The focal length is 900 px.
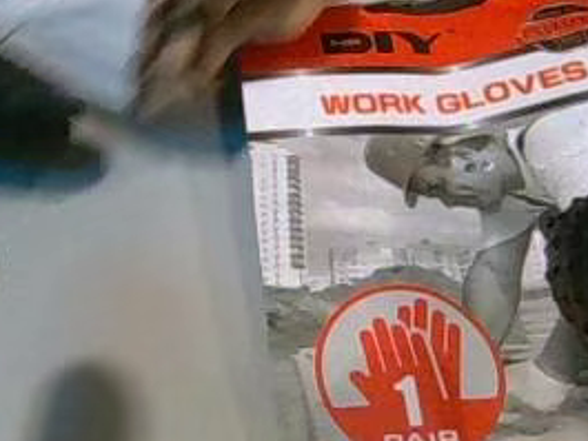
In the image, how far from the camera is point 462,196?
0.464 ft

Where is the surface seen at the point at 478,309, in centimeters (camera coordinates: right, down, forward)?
(2.5, 1.2, 13.0)

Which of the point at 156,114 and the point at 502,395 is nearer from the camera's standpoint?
the point at 502,395

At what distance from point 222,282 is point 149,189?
0.077 feet

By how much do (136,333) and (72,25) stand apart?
0.163ft

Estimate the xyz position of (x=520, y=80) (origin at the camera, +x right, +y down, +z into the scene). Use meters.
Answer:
(0.037, -0.023, 0.152)

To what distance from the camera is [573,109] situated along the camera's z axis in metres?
0.15

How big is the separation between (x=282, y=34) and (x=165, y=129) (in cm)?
2.7

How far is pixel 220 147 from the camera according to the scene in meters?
0.15

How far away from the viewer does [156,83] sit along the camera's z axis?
0.14 metres

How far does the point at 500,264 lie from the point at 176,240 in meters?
0.05

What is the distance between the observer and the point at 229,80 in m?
0.16

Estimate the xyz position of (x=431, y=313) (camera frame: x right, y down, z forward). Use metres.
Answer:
(0.019, 0.013, 0.130)

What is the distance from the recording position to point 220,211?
5.79 inches

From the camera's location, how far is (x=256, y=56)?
15.8cm

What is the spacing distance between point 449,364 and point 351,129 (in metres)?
0.04

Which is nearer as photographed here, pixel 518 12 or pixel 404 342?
pixel 404 342

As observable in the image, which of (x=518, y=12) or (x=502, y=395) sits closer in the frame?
(x=502, y=395)

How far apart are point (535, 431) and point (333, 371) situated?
0.03m

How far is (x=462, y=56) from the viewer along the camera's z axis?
156 millimetres

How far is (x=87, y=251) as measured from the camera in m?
0.14
